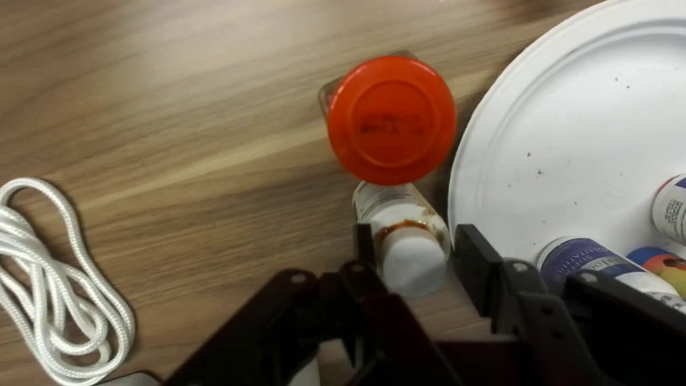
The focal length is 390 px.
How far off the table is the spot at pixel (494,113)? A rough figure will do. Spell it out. Two centimetres
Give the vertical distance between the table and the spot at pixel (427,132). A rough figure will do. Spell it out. Eleven centimetres
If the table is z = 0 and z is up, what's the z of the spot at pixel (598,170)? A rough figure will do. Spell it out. Zero centimetres
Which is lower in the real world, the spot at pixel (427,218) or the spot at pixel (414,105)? The spot at pixel (427,218)
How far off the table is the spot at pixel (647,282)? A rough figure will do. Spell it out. Six centimetres
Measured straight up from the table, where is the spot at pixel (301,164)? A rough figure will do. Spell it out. Zero centimetres
